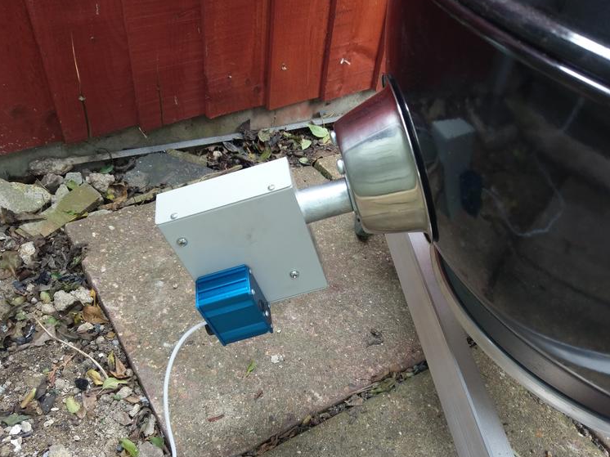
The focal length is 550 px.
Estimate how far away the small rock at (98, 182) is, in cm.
94.0
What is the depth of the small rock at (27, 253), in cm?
82.1
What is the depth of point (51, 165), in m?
0.93
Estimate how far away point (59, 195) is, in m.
0.90
